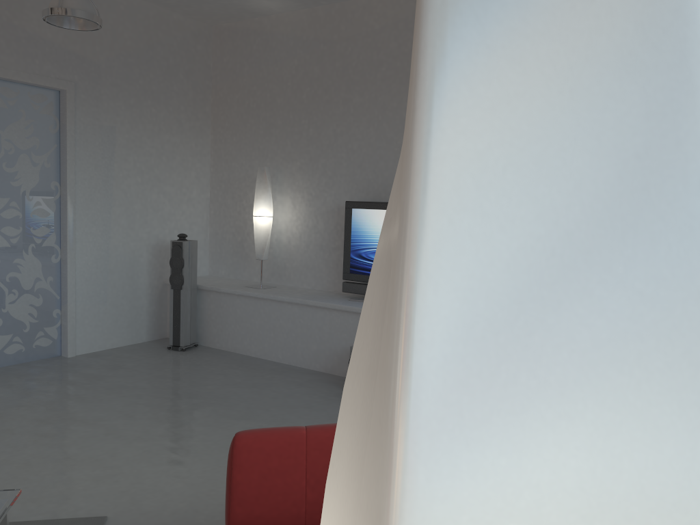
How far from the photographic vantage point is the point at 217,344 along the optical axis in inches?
247

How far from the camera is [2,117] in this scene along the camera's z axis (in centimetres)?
514

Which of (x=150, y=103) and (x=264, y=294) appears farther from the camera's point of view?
(x=150, y=103)

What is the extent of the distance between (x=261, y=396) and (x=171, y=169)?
3.00 meters

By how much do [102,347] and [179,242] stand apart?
1299mm

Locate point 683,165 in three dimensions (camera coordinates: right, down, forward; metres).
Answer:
(0.16, -0.05, 0.29)

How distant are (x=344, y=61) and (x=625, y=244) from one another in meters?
5.99

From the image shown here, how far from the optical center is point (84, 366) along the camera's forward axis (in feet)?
17.9

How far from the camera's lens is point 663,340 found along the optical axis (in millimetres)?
288

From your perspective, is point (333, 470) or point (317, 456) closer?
point (333, 470)

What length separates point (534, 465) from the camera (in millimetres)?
282

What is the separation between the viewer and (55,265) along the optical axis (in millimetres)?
5644

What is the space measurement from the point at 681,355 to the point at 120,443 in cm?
395

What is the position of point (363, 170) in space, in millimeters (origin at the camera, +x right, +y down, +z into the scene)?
(129, -893, 5888)

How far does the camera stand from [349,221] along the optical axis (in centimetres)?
571

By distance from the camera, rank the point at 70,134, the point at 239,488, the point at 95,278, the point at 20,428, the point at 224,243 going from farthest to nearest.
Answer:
the point at 224,243
the point at 95,278
the point at 70,134
the point at 20,428
the point at 239,488

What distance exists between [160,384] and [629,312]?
5.09 m

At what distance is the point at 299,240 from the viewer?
636 centimetres

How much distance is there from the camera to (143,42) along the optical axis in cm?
614

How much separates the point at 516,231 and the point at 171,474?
11.4 ft

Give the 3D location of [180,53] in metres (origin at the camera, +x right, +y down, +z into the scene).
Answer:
(-1.83, -2.25, 6.54)

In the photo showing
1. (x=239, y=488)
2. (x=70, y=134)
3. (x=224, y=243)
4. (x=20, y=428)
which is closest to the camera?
(x=239, y=488)

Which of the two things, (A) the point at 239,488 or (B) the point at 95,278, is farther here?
(B) the point at 95,278
